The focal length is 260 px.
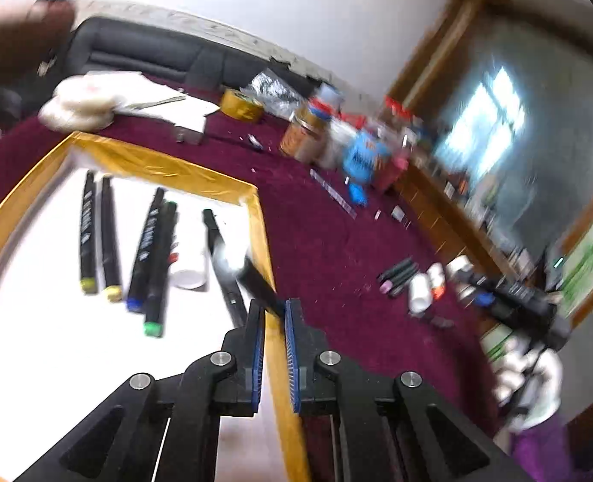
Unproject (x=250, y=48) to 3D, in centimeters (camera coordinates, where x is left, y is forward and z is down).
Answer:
(26.4, 133.0, -121.8)

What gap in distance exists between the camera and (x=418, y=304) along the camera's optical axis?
1.222 ft

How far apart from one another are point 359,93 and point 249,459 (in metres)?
2.087

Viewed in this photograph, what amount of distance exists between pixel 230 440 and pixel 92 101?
42.5cm

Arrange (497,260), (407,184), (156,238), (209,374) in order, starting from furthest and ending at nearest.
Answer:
(407,184) → (497,260) → (156,238) → (209,374)

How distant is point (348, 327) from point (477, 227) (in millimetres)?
1006

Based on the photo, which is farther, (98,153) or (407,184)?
(407,184)

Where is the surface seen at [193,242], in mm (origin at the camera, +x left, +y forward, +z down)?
(85, 206, 1)

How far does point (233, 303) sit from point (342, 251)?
0.214 meters

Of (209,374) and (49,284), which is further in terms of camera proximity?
(49,284)

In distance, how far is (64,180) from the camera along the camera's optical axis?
0.191 m

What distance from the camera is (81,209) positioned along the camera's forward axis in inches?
6.94

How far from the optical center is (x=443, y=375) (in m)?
0.299

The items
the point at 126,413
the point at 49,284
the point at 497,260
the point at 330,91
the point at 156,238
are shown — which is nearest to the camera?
the point at 126,413

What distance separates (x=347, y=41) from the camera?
4.580 feet

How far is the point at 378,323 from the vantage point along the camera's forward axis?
1.011 feet

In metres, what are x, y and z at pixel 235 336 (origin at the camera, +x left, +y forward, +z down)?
(0.022, 0.092, 0.035)

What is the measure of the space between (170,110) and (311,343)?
1.663 feet

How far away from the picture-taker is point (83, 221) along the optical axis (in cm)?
16.9

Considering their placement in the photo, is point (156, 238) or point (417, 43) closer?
point (156, 238)

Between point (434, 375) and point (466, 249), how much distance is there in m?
0.887

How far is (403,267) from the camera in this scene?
0.425m

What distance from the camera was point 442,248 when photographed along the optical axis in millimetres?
1074
